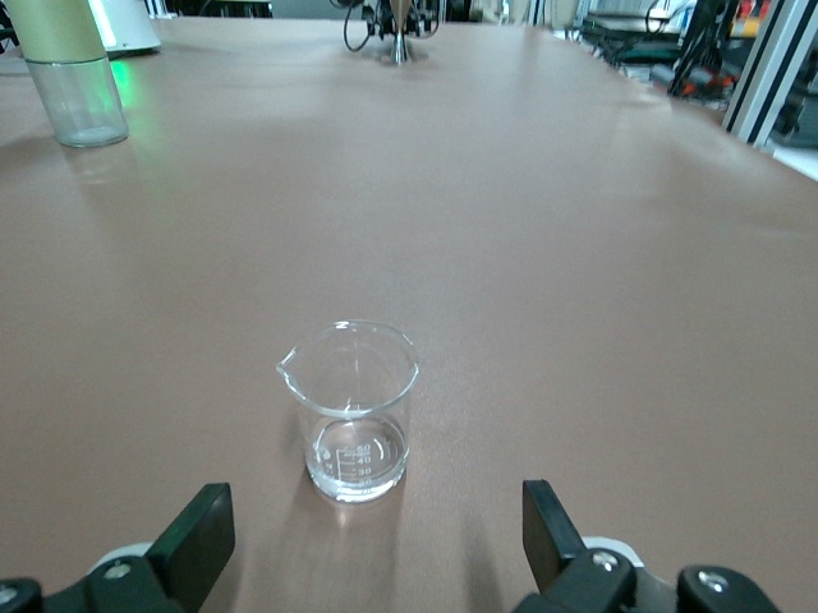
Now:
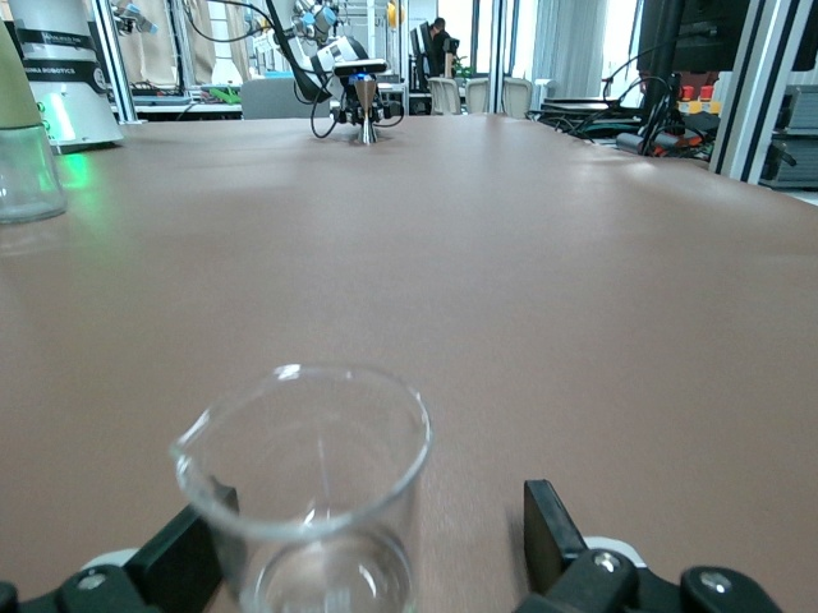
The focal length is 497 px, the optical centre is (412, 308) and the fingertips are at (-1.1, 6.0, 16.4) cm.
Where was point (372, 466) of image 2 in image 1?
[385, 379]
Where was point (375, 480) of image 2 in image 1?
[386, 388]
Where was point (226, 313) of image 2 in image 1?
[276, 252]
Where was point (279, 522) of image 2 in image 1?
[330, 408]
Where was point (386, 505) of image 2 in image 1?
[393, 404]
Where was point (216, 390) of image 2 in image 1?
[274, 318]
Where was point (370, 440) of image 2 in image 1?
[385, 362]
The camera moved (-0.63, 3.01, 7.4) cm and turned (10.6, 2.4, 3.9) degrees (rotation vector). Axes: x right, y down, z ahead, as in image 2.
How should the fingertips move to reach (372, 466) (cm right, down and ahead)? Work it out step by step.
Same point in image 1: (385, 379)
Lens distortion: small
Corrected for the turn = (385, 379) rotated by (-10.6, -2.4, -3.9) degrees = (371, 479)
Disparity in y = 479 − 466 = 13 px
Pixels from centre = 479 − 308 = 171 px
Depth = (focal length × move down − pixels from centre × move ahead) / disparity = (497 × 3.01 − 171 × 7.4) / 13 = (1495.97 − 1265.4) / 13 = 230.57 / 13 = 17.7 cm
Right of the camera = (x − centre x) × depth / focal length = (372 − 412) × 17.7 / 497 = -1.4 cm
Down from the camera = (y − centre y) × depth / focal length = (466 − 308) × 17.7 / 497 = 5.6 cm
From the fingertips = (right, down, depth) − fingertips = (-1.4, 5.6, 17.7) − (-1.1, 6.0, 16.4) = (-0.3, -0.4, 1.3) cm
Would the fingertips close on that exact spot? maybe
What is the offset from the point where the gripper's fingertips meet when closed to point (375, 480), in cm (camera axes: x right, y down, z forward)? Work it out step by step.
Same point in image 1: (386, 388)
Lens distortion: small, but the parallax is too slight for a reliable depth
Depth ≈ 16.7 cm
Right of the camera = (x − centre x) × depth / focal length = (375 − 412) × 16.7 / 497 = -1.2 cm
Down from the camera = (y − centre y) × depth / focal length = (480 − 308) × 16.7 / 497 = 5.8 cm
From the fingertips = (right, down, depth) − fingertips = (-1.2, 5.8, 16.7) − (-1.1, 6.0, 16.4) = (-0.1, -0.2, 0.3) cm
Would the fingertips close on that exact spot? yes
